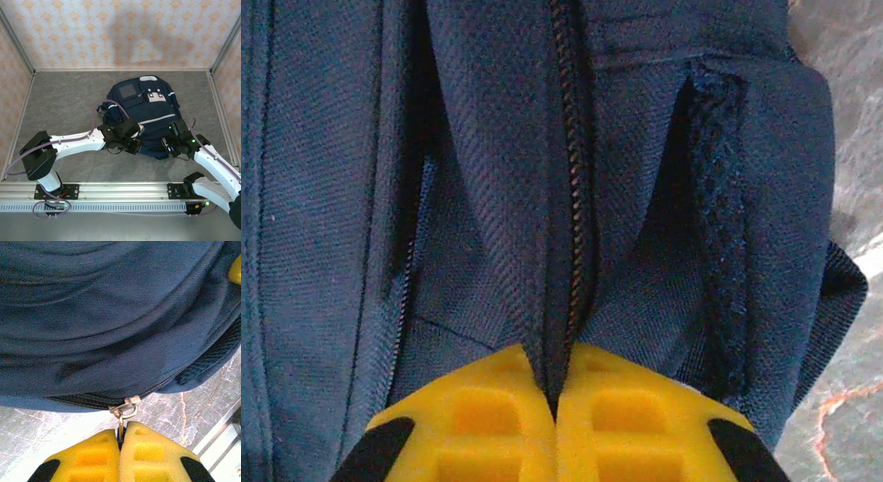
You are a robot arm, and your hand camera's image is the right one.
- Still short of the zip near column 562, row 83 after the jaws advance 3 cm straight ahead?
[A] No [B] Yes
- [A]
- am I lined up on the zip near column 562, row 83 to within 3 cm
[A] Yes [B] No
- [B]
